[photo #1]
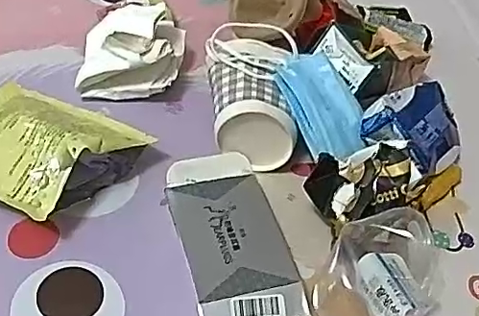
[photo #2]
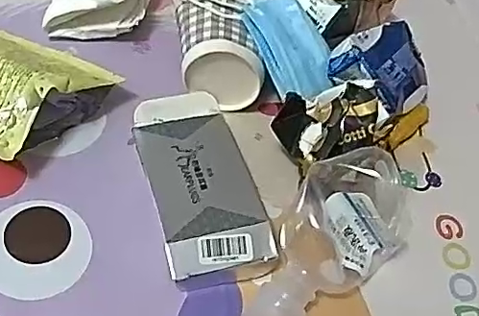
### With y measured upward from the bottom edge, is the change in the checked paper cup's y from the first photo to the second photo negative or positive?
positive

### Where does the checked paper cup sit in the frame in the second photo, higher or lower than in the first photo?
higher

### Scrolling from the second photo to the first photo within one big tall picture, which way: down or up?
up

